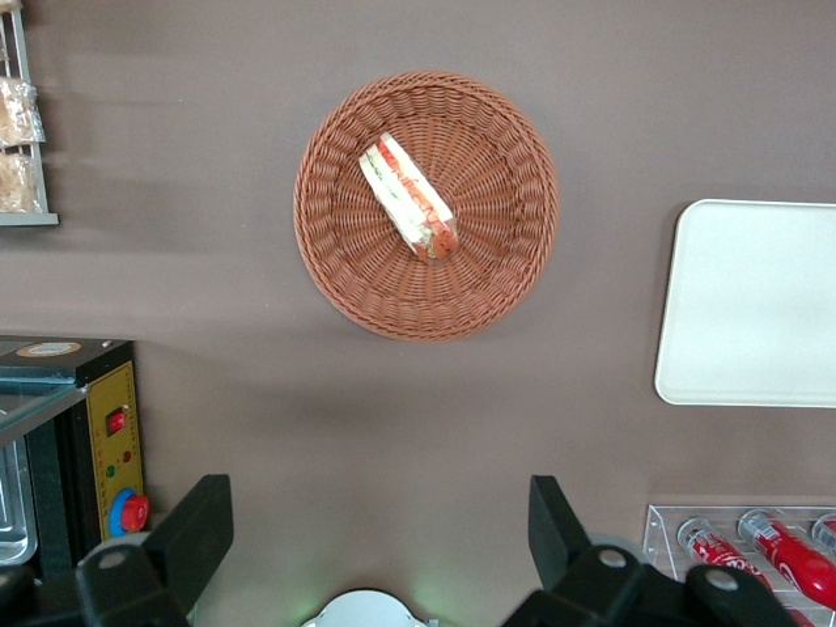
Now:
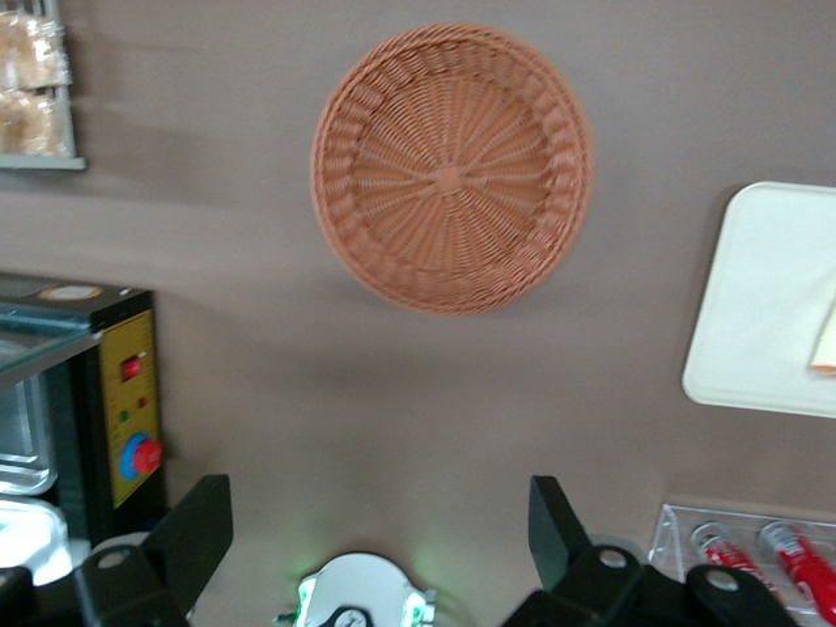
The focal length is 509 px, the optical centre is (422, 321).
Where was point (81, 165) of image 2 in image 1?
[55, 220]
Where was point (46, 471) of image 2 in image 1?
[25, 540]
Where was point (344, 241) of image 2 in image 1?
[328, 278]
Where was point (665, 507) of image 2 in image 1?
[650, 508]
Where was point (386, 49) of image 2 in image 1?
[360, 96]
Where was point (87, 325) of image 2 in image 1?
[72, 380]
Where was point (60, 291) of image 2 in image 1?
[38, 348]
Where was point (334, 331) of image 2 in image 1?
[321, 367]
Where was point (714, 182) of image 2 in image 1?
[665, 201]
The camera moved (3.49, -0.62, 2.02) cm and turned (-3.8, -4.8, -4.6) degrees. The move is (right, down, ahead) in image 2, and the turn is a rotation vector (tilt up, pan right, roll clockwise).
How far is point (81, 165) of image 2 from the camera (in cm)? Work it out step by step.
Match in image 1: (55, 220)
Lens distortion: small
Without the rotation = (55, 220) rotated by (3.8, 4.8, 4.6) degrees = (121, 164)
Disparity in x = 121 − 81 = 40 px
Pixels from centre = 121 − 422 = -301 px
Depth = (focal length × move right − pixels from centre × move ahead) ÷ disparity = (509 × 3.49 − (-301) × 2.02) ÷ 40 = (1776.41 − (-608.02)) ÷ 40 = 2384.43 ÷ 40 = 59.6 cm
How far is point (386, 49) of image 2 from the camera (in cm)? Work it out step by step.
Match in image 1: (360, 96)
Lens distortion: small
Without the rotation = (360, 96) rotated by (3.8, 4.8, 4.6) degrees = (422, 53)
Disparity in x = 422 − 386 = 36 px
Pixels from centre = 422 − 422 = 0 px
Depth = (focal length × move right − pixels from centre × move ahead) ÷ disparity = (509 × 3.49 − 0 × 2.02) ÷ 36 = (1776.41 − 0) ÷ 36 = 1776.41 ÷ 36 = 49.3 cm
